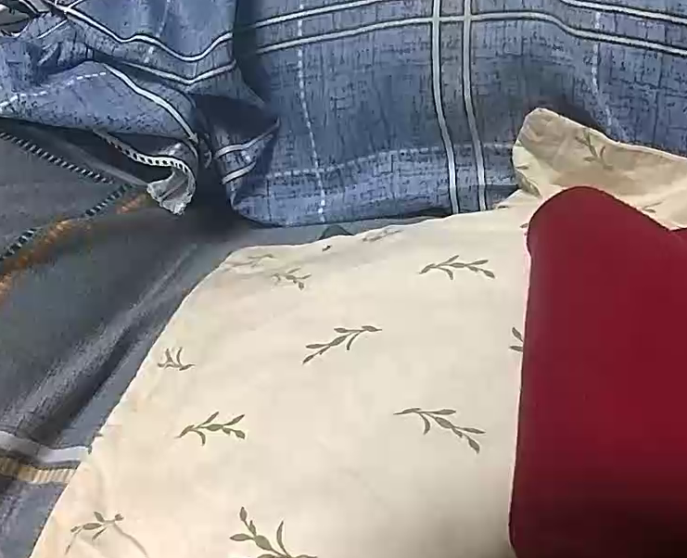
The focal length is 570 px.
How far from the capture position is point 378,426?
0.518ft

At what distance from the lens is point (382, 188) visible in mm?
307

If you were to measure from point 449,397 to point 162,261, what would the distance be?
0.591 feet

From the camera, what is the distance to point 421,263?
0.221 m

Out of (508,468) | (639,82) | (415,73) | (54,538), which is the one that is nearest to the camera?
(508,468)

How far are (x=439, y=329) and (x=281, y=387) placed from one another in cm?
5.6

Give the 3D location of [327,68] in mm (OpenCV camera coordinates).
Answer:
(-13, -112, 291)

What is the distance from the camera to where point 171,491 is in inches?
6.25

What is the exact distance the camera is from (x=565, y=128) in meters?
0.251

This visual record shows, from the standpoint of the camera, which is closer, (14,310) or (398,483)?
(398,483)

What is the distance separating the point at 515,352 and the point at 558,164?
0.128m

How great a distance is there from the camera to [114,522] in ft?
0.513

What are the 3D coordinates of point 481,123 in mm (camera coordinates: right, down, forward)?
(65, -79, 275)

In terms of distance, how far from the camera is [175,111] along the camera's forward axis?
280 mm

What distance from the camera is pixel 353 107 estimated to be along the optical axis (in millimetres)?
293

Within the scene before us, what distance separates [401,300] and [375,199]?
114 mm

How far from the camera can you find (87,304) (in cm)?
24.2

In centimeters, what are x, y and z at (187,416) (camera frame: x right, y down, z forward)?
(-5.4, 4.4, 18.7)

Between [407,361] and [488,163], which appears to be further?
[488,163]

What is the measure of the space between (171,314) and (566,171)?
0.646 ft

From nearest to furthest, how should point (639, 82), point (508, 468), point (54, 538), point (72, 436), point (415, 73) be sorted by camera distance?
1. point (508, 468)
2. point (54, 538)
3. point (72, 436)
4. point (639, 82)
5. point (415, 73)

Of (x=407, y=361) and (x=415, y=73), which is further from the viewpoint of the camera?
(x=415, y=73)

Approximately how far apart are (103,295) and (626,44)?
0.266m
